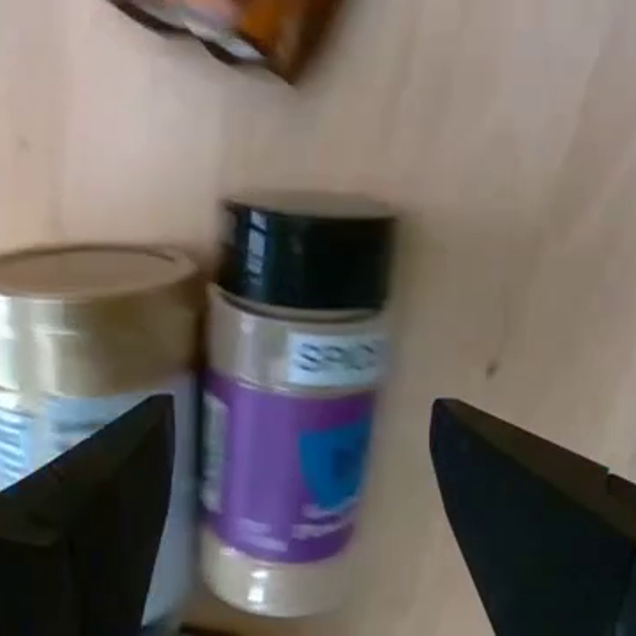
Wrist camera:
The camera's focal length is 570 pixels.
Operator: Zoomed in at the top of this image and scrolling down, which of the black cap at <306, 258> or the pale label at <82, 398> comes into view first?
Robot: the black cap
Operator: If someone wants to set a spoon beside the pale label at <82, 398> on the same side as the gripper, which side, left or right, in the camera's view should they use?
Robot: right
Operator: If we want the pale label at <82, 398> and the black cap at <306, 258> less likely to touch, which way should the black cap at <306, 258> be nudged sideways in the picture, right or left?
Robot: right
